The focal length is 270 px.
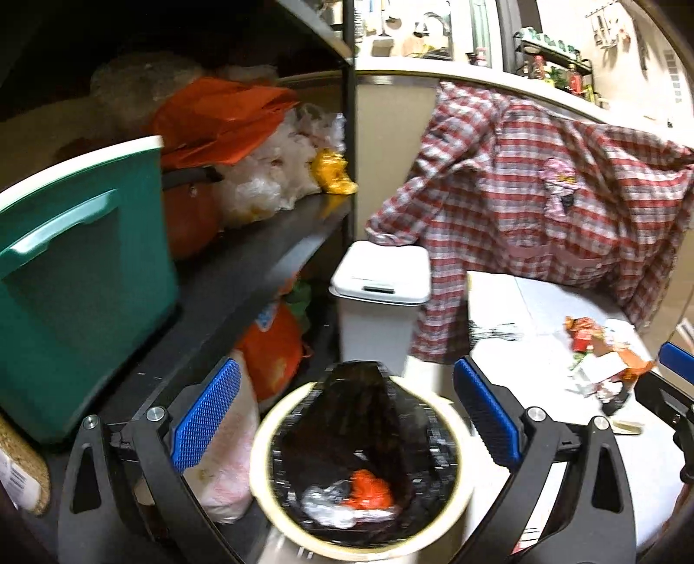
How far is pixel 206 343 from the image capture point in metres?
0.200

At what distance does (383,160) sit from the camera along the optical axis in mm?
616

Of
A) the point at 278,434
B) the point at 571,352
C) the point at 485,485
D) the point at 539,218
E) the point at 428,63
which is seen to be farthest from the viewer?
the point at 539,218

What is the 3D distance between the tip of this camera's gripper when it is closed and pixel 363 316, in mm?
429

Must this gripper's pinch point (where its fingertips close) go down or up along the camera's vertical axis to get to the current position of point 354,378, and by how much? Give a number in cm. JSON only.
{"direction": "down", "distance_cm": 9.4}

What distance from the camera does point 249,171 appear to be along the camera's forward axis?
1.229ft

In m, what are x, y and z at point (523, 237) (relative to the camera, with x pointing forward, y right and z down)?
(0.585, 0.459, -0.119)

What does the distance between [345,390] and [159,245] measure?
11.63 inches

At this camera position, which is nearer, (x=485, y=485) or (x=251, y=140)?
(x=485, y=485)

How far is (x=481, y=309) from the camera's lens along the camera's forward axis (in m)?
0.488

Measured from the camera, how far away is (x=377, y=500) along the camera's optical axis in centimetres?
37.7

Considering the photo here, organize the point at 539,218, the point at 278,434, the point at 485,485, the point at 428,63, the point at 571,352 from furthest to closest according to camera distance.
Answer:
the point at 539,218 > the point at 428,63 > the point at 571,352 > the point at 278,434 > the point at 485,485

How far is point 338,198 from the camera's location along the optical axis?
1.967 feet

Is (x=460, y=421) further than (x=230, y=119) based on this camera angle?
Yes

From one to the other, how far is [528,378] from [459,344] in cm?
41.6

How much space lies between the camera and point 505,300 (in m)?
0.511

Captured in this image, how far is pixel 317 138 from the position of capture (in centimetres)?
58.7

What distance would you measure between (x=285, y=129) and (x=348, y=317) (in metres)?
0.430

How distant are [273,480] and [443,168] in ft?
2.131

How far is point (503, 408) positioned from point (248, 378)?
393 millimetres

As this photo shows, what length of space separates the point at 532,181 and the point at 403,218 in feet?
1.186

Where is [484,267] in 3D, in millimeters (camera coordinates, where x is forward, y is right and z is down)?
(687, 386, -43)

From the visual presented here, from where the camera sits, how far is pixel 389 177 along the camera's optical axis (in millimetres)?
632

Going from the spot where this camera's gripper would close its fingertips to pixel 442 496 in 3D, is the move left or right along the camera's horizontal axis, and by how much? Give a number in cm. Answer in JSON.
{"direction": "right", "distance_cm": 11.7}

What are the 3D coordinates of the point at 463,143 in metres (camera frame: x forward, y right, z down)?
(0.504, 0.259, -0.312)

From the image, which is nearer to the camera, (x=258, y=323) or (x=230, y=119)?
(x=230, y=119)

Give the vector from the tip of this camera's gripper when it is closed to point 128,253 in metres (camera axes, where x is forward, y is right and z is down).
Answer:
(0.016, -0.161, -0.056)
